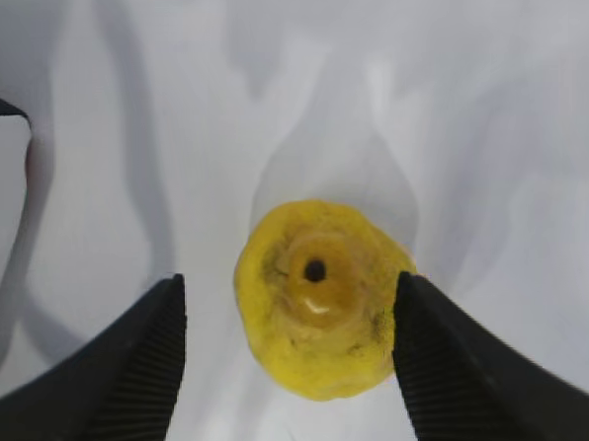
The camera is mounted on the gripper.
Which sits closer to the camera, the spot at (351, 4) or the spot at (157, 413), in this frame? spot at (157, 413)
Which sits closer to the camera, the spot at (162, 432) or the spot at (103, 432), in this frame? spot at (103, 432)
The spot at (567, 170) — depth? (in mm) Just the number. 212
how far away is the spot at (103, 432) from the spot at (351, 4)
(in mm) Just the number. 198
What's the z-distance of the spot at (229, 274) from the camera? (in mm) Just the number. 226
